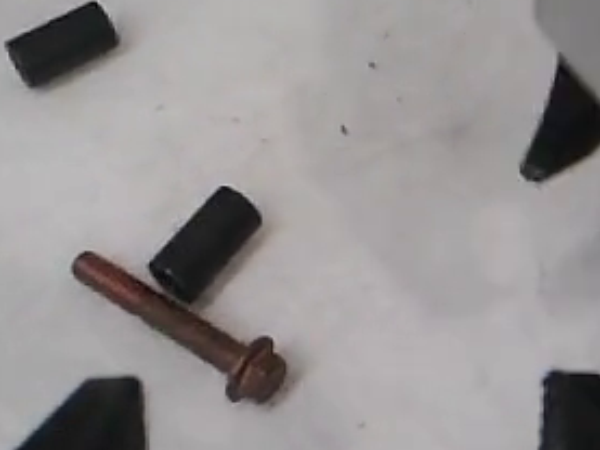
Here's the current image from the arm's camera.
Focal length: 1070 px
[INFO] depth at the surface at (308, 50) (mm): 368
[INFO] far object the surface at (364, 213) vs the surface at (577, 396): surface at (364, 213)
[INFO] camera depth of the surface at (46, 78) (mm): 360
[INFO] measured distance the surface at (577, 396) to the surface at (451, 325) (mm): 208
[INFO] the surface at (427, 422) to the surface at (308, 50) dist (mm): 138
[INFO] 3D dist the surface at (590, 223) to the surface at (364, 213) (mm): 70
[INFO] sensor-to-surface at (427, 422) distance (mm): 301
